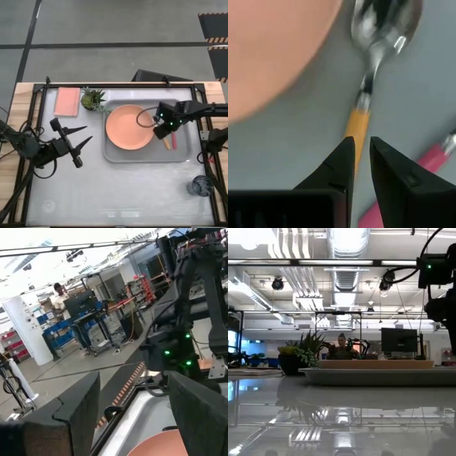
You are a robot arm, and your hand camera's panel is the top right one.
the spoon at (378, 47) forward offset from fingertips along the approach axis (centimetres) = 5.5
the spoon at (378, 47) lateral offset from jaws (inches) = 0.5 right
